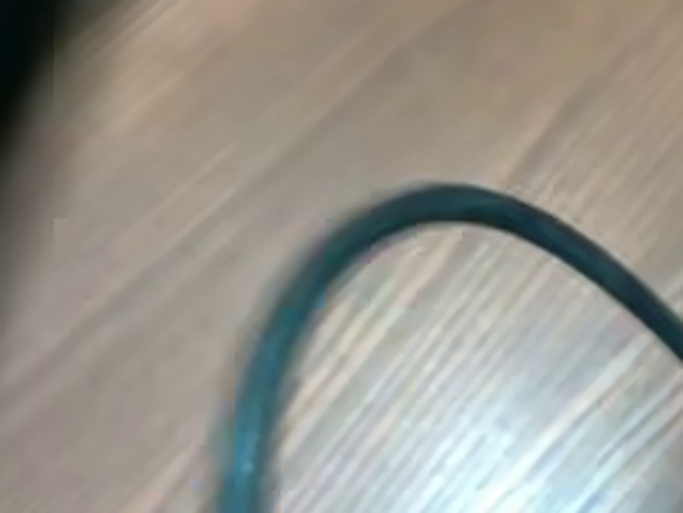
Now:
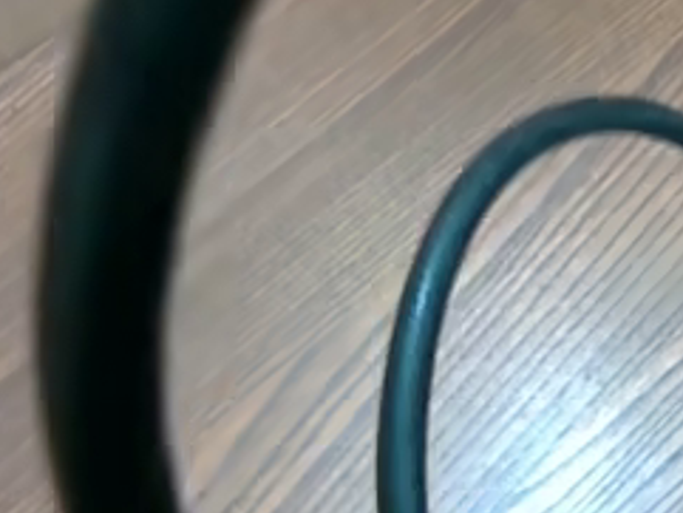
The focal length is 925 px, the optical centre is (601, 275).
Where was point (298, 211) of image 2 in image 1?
[204, 282]
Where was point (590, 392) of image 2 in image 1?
[507, 441]
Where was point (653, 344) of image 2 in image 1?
[565, 390]
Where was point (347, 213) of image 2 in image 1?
[253, 282]
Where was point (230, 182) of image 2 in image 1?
[133, 258]
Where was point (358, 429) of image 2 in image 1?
[274, 497]
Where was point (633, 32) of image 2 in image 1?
[530, 87]
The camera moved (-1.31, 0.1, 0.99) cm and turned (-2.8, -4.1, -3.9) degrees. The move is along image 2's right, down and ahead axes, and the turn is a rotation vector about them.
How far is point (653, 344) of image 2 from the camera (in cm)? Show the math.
In image 1: (565, 390)
Lens distortion: small
With the camera's turn undone = (565, 390) rotated by (2.8, 4.1, 3.9) degrees = (625, 344)
Disparity in x = 625 − 653 = -28 px
Pixels from centre = 625 − 601 = 24 px
Depth = (focal length × move right − pixels from centre × move ahead) / disparity = (925 × (-1.31) − 24 × 0.99) / (-28) = (-1211.75 − 23.76) / (-28) = -1235.51 / (-28) = 44.1 cm
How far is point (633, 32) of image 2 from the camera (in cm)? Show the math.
In image 1: (530, 87)
Lens distortion: small
With the camera's turn undone = (530, 87) rotated by (2.8, 4.1, 3.9) degrees = (610, 38)
Disparity in x = 610 − 633 = -23 px
Pixels from centre = 610 − 601 = 9 px
Depth = (focal length × move right − pixels from centre × move ahead) / disparity = (925 × (-1.31) − 9 × 0.99) / (-23) = (-1211.75 − 8.91) / (-23) = -1220.66 / (-23) = 53.1 cm
